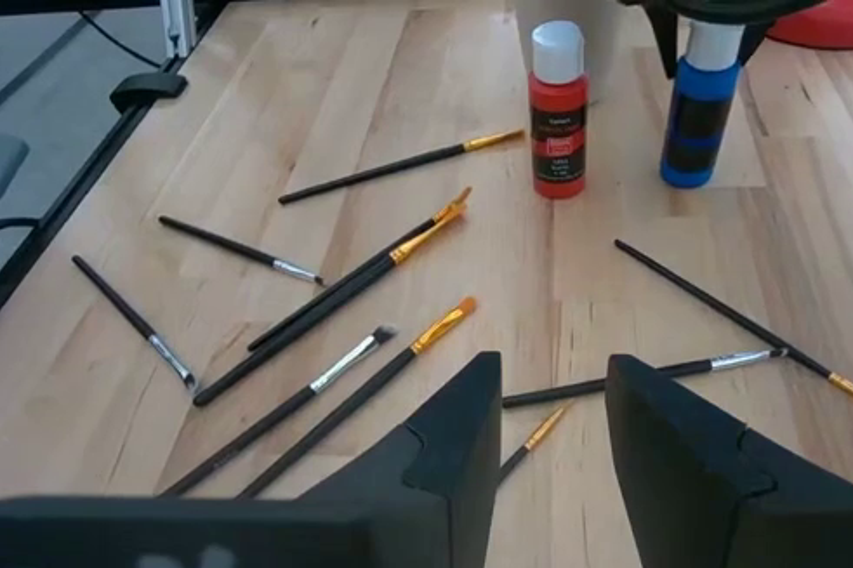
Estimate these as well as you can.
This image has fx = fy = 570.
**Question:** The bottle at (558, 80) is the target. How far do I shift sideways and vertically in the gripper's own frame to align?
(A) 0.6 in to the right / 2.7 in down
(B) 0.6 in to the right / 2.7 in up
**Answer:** (B) 0.6 in to the right / 2.7 in up

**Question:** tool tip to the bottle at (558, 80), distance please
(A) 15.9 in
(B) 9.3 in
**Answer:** (B) 9.3 in

